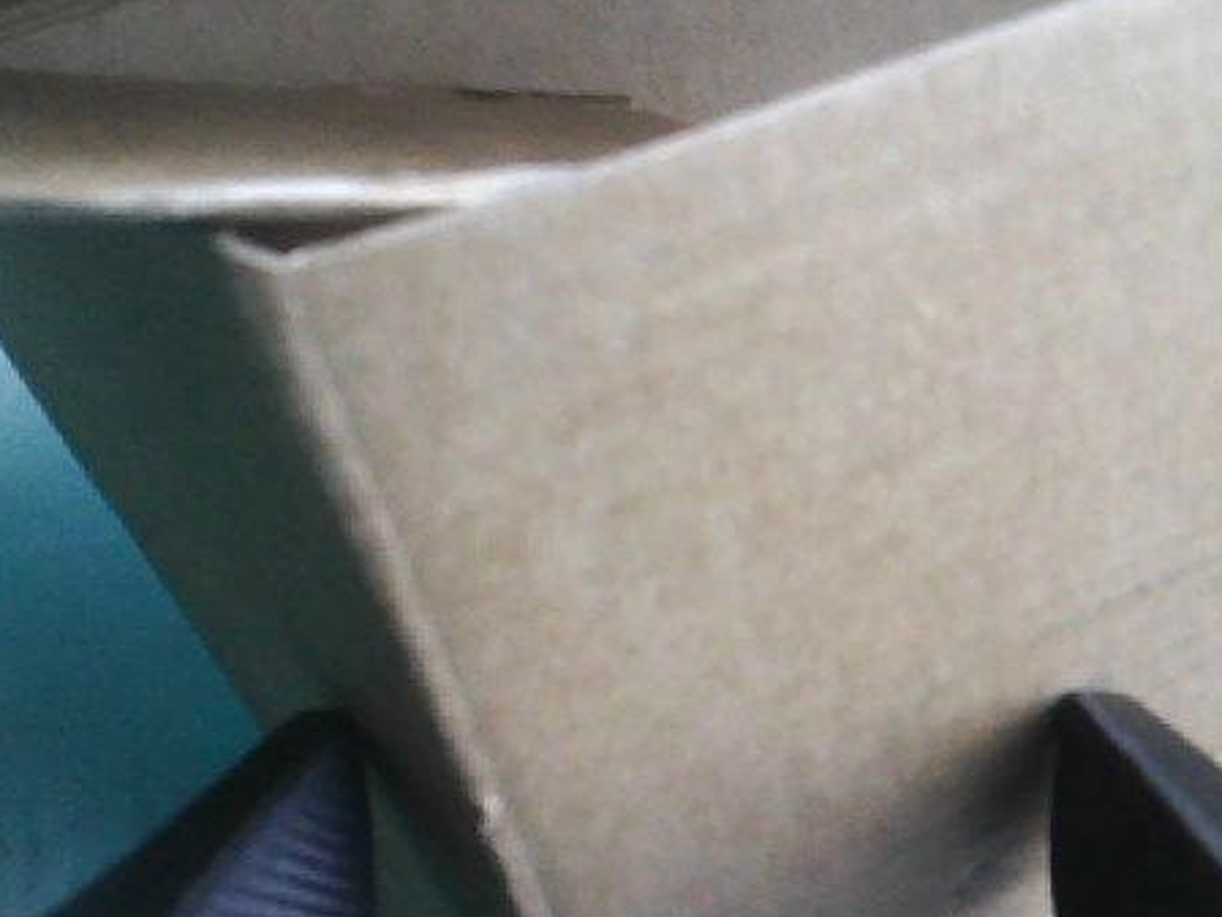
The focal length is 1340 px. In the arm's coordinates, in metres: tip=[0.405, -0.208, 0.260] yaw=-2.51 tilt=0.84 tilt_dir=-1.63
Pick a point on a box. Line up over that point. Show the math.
Box: pixel (877, 404)
Spot straight below the gripper: (720, 800)
Offset right in the picture: about -0.010 m (measured parallel to the ground, though from here the point appears right of the landing spot)
Offset up in the picture: about 0.027 m
Picture right, in the arm's axes = (cos(yaw), sin(yaw)) = (cos(-2.51), sin(-2.51)) = (-0.807, -0.590)
Picture up, in the arm's axes = (-sin(yaw), cos(yaw)) = (0.590, -0.807)
Move = offset right * picture right + offset up * picture up = -0.010 * (-0.807, -0.590) + 0.027 * (0.590, -0.807) = (0.024, -0.016) m
Target = tip + move = (0.405, -0.208) + (0.024, -0.016) = (0.429, -0.224) m
Distance to move = sqrt(0.024^2 + (-0.016)^2) = 0.029 m
Already lined up (within 0.02 m)? 0.029 >= 0.02, so no
